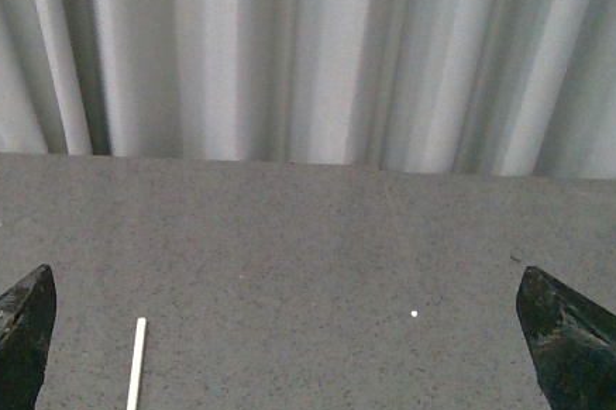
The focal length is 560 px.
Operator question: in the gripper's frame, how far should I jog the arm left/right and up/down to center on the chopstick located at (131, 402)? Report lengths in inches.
3 in left, 11 in down
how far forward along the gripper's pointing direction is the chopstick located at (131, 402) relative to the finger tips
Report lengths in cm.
18 cm
